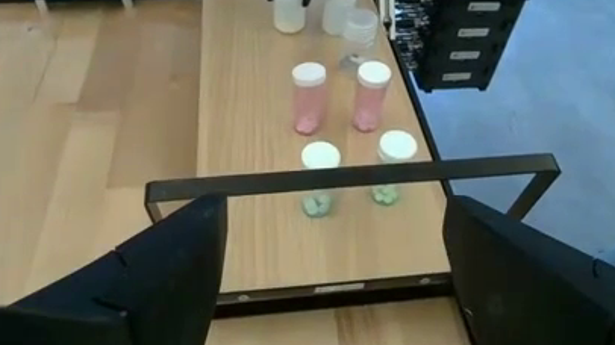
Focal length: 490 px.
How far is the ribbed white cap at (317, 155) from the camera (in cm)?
33.5
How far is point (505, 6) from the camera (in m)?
0.706
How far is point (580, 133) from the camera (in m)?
1.658
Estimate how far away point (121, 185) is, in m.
0.450
